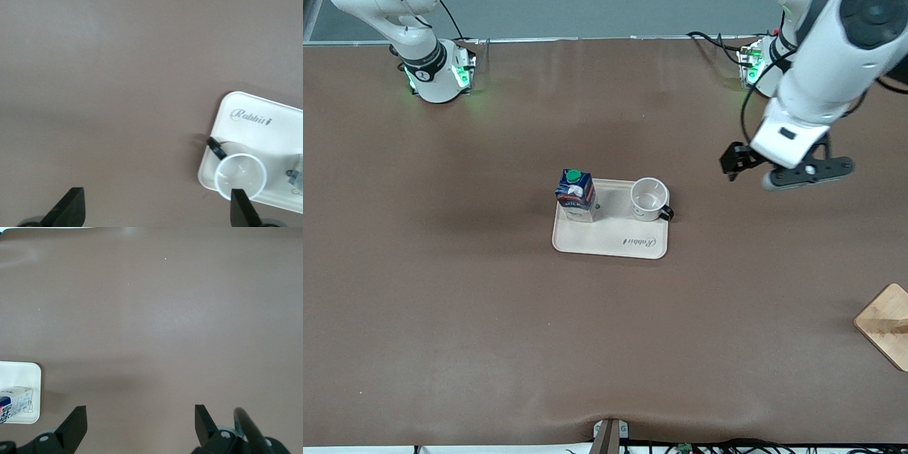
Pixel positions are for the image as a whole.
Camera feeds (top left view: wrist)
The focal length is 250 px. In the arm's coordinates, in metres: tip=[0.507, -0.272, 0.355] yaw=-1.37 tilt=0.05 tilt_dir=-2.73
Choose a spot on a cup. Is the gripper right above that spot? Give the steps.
Cup: at (241, 174)
Where the gripper would land: (166, 114)
Offset right in the image ≈ 0.160 m
Offset up in the image ≈ -0.138 m
Image right, in the arm's axes = (cos(yaw), sin(yaw)) = (cos(-1.37), sin(-1.37)) = (0.199, -0.980)
Image up, in the arm's axes = (-sin(yaw), cos(yaw)) = (0.980, 0.199)
Move = offset right * image right + offset up * image up = 0.160 * (0.199, -0.980) + (-0.138) * (0.980, 0.199) = (-0.103, -0.184) m
Target = tip + move = (0.507, -0.272) + (-0.103, -0.184) = (0.404, -0.456) m
Length of the move = sqrt((-0.103)^2 + (-0.184)^2) = 0.211 m
Lined up (within 0.02 m)? 0.211 >= 0.02, so no
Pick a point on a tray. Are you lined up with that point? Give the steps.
Tray: at (286, 134)
Where the gripper would land: (166, 114)
Offset right in the image ≈ 0.256 m
Offset up in the image ≈ -0.049 m
Image right, in the arm's axes = (cos(yaw), sin(yaw)) = (cos(-1.37), sin(-1.37)) = (0.199, -0.980)
Image up, in the arm's axes = (-sin(yaw), cos(yaw)) = (0.980, 0.199)
Move = offset right * image right + offset up * image up = 0.256 * (0.199, -0.980) + (-0.049) * (0.980, 0.199) = (0.003, -0.261) m
Target = tip + move = (0.507, -0.272) + (0.003, -0.261) = (0.510, -0.533) m
Length of the move = sqrt(0.003^2 + (-0.261)^2) = 0.261 m
Lined up (within 0.02 m)? 0.261 >= 0.02, so no
